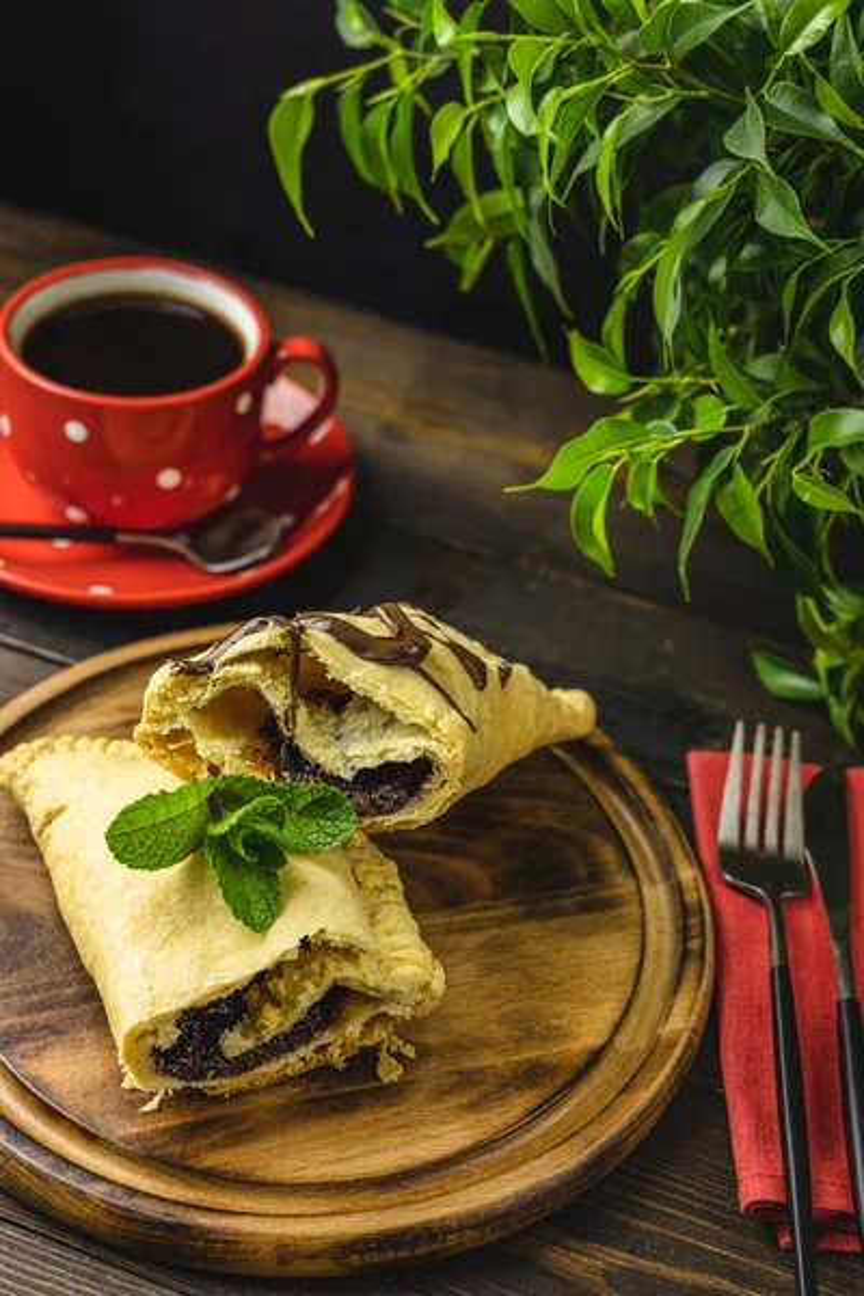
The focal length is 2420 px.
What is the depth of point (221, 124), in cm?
91.3
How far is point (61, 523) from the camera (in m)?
0.788
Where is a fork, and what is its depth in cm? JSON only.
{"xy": [770, 888], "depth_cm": 69.6}
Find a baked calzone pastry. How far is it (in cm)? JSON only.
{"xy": [357, 711], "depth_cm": 66.7}
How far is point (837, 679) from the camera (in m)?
0.768
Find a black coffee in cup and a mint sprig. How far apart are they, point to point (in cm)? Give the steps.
Black coffee in cup: at (132, 344), depth ≈ 78.5 cm
Mint sprig: at (234, 834), depth ≈ 62.8 cm
Difference across the image ≈ 15.4 cm
Depth difference = 78.5 − 62.8 = 15.7 cm
Total distance = √(difference across the image² + depth difference²) = √(15.4² + 15.7²) = 22.0 cm
